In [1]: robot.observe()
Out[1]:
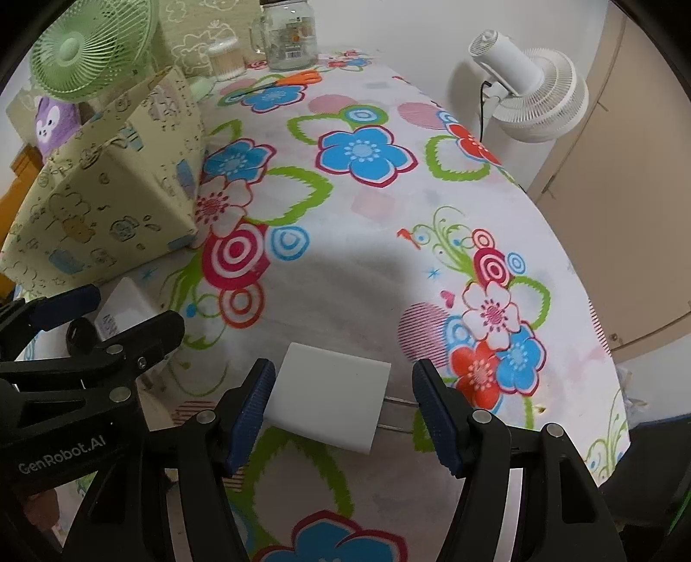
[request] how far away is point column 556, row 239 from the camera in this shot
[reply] 6.3 inches.
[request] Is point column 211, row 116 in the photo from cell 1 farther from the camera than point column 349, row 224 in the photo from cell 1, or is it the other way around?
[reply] Point column 211, row 116 in the photo from cell 1.
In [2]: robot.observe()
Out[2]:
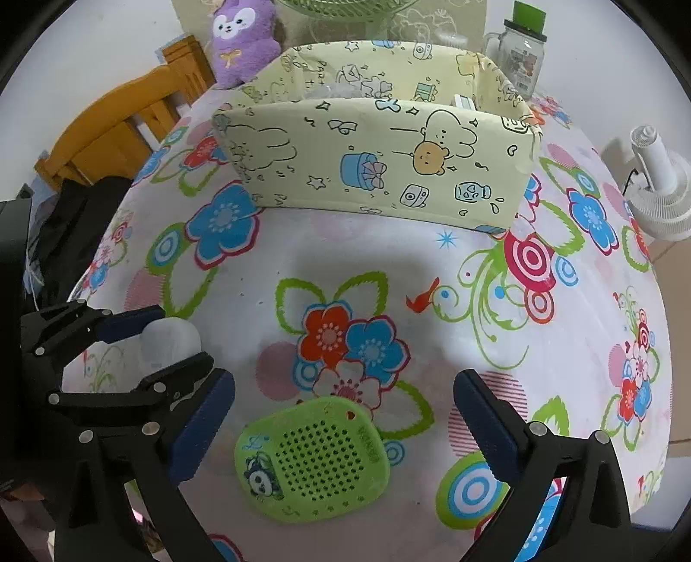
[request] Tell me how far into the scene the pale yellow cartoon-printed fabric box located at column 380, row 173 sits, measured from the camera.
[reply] 5.9 inches.
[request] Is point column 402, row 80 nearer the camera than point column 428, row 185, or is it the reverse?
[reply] Point column 428, row 185.
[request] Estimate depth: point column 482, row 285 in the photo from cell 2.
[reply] 6.6 inches.
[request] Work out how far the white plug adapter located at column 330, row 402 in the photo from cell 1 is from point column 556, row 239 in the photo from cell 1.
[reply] 8.1 inches.
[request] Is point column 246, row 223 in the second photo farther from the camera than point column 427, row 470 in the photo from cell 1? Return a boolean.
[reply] True
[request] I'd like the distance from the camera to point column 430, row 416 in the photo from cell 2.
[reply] 5.5 inches.
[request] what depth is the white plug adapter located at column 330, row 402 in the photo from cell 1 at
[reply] 3.7 inches.
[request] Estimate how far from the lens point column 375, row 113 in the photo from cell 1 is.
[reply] 8.8 inches.
